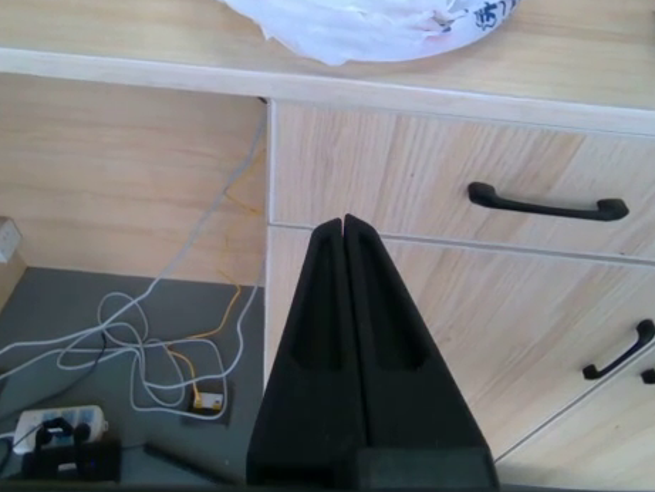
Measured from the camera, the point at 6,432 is 98.1 centimeters away.
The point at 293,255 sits 43.0 centimeters from the camera.
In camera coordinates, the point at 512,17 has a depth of 37.7 centimeters.
